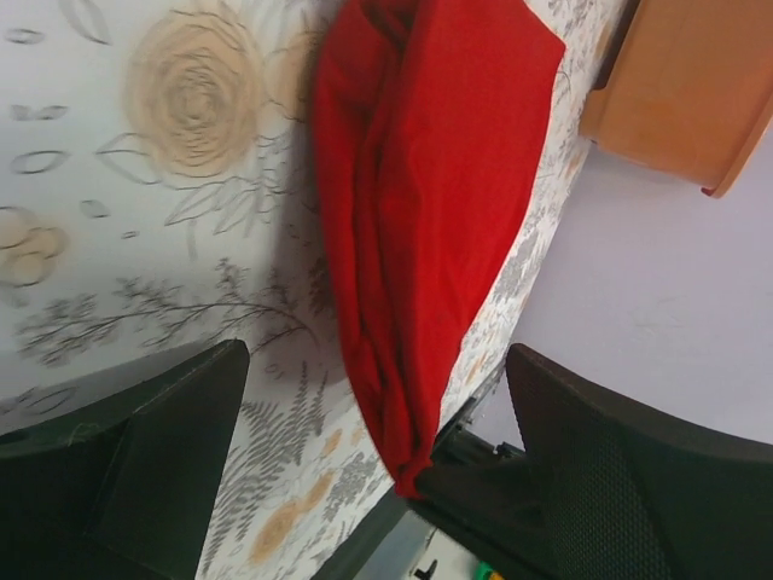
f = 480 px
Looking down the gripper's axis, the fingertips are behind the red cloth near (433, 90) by 7.2 cm.
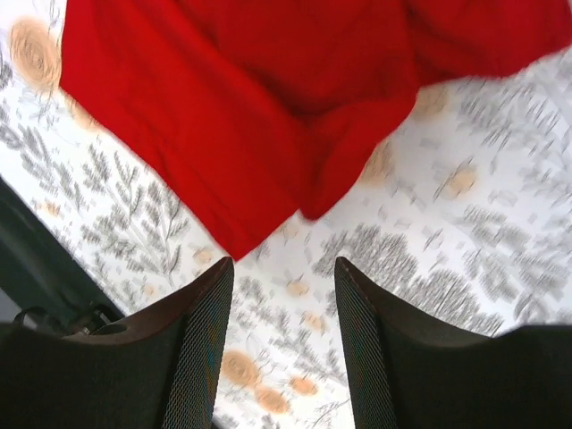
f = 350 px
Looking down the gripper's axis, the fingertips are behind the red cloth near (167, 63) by 9.9 cm.
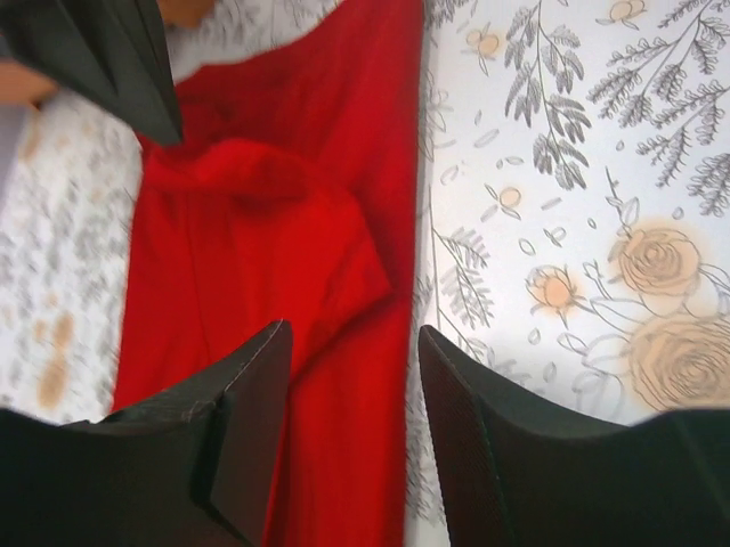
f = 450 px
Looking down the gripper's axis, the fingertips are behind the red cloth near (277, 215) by 10.4 cm.
